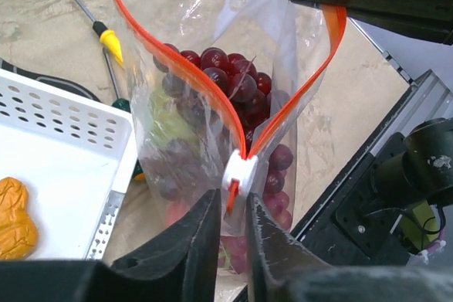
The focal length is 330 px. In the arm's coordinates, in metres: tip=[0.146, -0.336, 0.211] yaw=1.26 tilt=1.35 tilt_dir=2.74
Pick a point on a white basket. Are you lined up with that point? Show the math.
White basket: pixel (5, 127)
Going straight down, the gripper lands at: (233, 198)
Error right in the picture ≈ -0.157 m
Error up in the picture ≈ 0.106 m
Picture right, in the arm's axes = (cos(yaw), sin(yaw)) = (cos(1.26), sin(1.26)) = (0.306, 0.952)
Picture up, in the arm's axes = (-sin(yaw), cos(yaw)) = (-0.952, 0.306)
Move = error right * picture right + error up * picture up = -0.157 * (0.306, 0.952) + 0.106 * (-0.952, 0.306) = (-0.149, -0.117) m
New position = tip + move = (0.146, -0.336) + (-0.149, -0.117) = (-0.003, -0.453) m
Distance to move = sqrt((-0.149)^2 + (-0.117)^2) = 0.189 m
Lined up (within 0.02 m)? 0.189 >= 0.02, so no
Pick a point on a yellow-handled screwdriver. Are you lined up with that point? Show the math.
Yellow-handled screwdriver: pixel (107, 37)
Going straight down, the gripper lands at: (233, 198)
Error right in the picture ≈ -0.094 m
Error up in the picture ≈ 0.231 m
Picture right, in the arm's axes = (cos(yaw), sin(yaw)) = (cos(1.26), sin(1.26)) = (0.306, 0.952)
Picture up, in the arm's axes = (-sin(yaw), cos(yaw)) = (-0.952, 0.306)
Move = error right * picture right + error up * picture up = -0.094 * (0.306, 0.952) + 0.231 * (-0.952, 0.306) = (-0.249, -0.019) m
New position = tip + move = (0.146, -0.336) + (-0.249, -0.019) = (-0.103, -0.355) m
Distance to move = sqrt((-0.249)^2 + (-0.019)^2) = 0.250 m
Lined up (within 0.02 m)? 0.250 >= 0.02, so no
